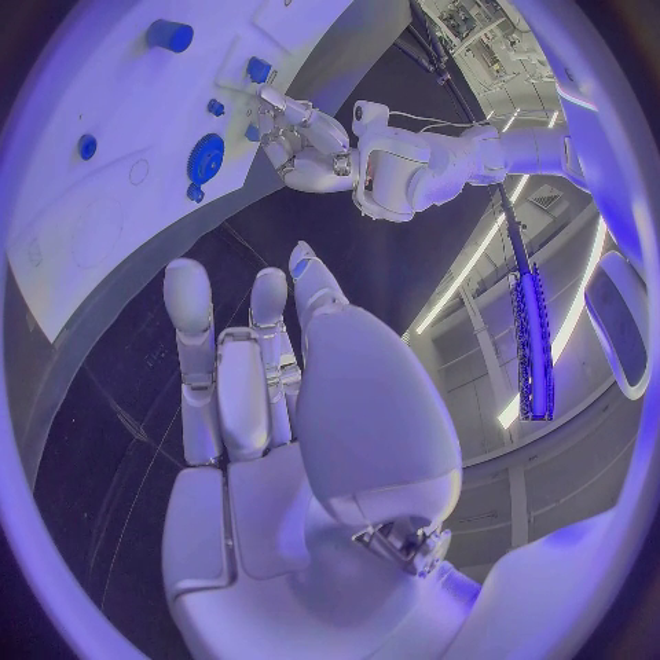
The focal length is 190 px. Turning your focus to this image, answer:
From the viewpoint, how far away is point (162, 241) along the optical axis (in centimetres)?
20.3

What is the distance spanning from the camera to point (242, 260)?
806 mm

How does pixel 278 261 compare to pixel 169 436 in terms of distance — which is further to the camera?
pixel 278 261

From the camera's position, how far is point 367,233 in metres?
0.997

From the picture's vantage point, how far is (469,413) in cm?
203.1

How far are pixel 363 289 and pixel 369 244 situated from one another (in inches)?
9.17

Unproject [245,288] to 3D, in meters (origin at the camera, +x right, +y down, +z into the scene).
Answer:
(-0.360, -0.152, 0.802)

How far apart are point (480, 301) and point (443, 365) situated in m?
1.024

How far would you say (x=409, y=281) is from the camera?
1.153m

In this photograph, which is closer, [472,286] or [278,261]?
[278,261]

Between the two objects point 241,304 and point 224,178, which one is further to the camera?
point 241,304

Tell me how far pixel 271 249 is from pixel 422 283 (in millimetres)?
998

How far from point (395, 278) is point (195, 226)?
1120mm

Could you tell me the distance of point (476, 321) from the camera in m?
1.965

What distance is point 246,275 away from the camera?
812mm

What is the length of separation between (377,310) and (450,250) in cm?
63.3

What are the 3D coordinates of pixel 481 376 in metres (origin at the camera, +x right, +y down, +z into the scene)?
(2.271, 0.538, 2.055)

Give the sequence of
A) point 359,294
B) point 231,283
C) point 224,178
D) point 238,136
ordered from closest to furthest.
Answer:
point 238,136 < point 224,178 < point 231,283 < point 359,294

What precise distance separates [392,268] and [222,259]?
0.969 metres

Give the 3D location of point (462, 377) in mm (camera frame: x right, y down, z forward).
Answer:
(2088, 580, 2290)

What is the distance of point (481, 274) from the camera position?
2.284 metres

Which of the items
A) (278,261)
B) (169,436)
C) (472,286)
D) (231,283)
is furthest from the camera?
(472,286)

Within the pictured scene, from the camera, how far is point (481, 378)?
80.99 inches
